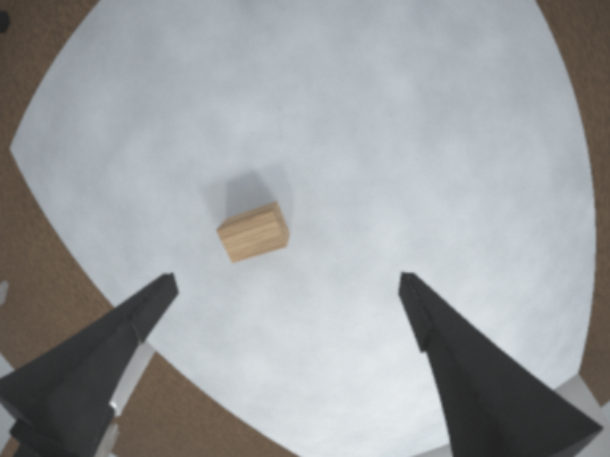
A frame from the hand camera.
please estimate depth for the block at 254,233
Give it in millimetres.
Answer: about 186mm
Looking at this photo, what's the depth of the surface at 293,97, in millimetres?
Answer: about 173mm
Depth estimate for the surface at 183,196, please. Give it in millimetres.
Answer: about 203mm
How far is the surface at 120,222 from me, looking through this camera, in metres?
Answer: about 0.214m
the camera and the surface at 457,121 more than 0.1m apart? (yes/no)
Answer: yes
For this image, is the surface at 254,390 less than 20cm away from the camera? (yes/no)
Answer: no
